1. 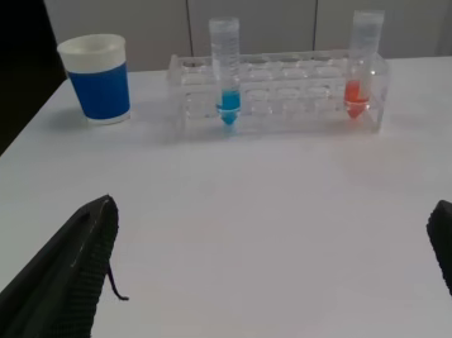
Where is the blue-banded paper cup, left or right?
Left
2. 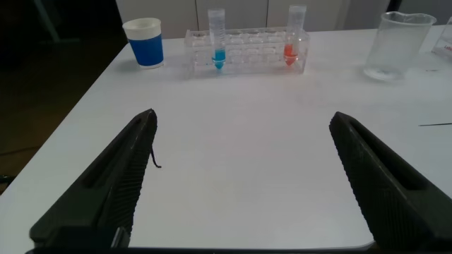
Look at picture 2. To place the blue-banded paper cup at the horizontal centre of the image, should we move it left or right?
Right
